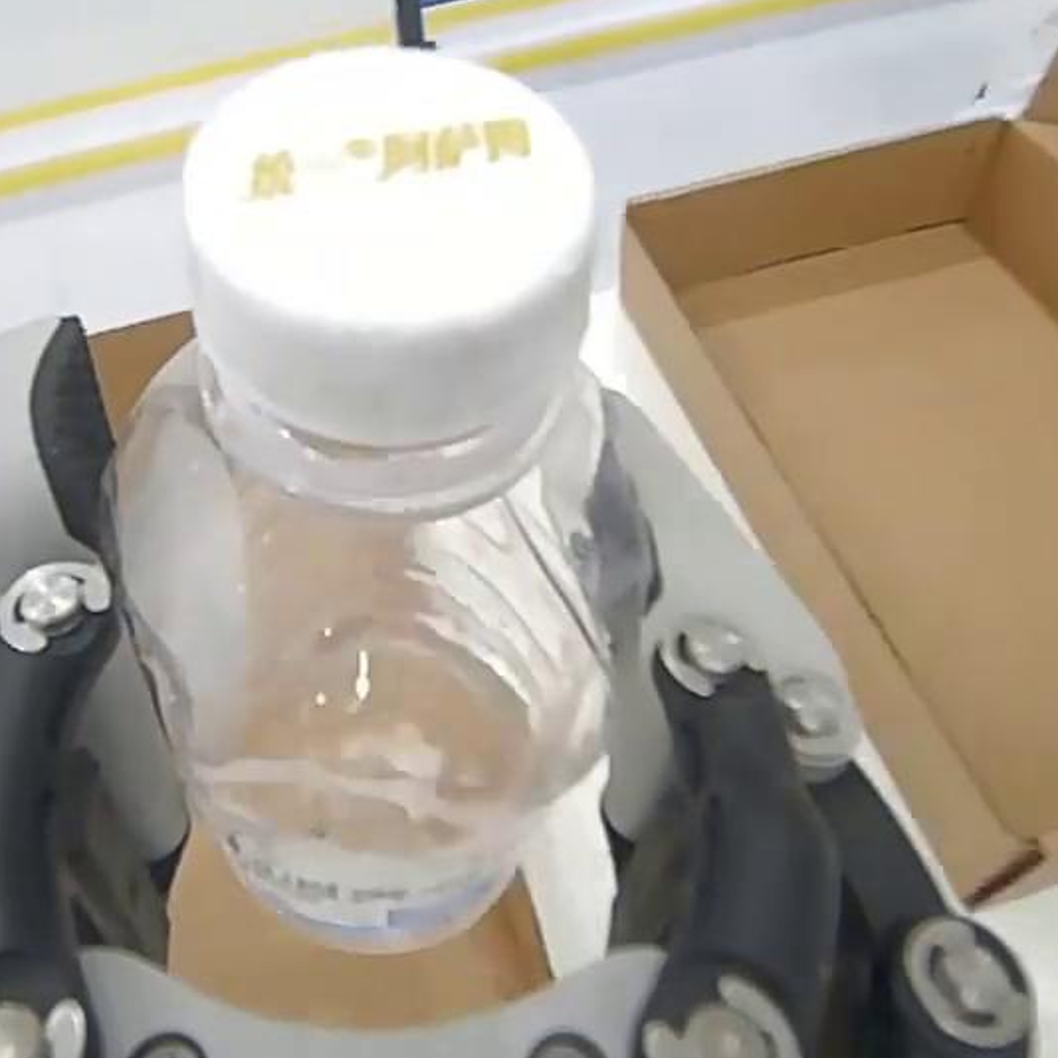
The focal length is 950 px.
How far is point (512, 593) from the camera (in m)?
0.10
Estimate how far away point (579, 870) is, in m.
0.34
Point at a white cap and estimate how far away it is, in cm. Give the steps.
Location: (383, 212)
Opposite edges: (189, 248), (591, 248)
Span in the image = 591 - 189 = 402 px
Actual span ≈ 3.4 cm
Distance from the camera = focal length * actual span / span in the image = 950 * 3.4 / 402 = 8.0 cm
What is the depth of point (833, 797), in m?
0.09
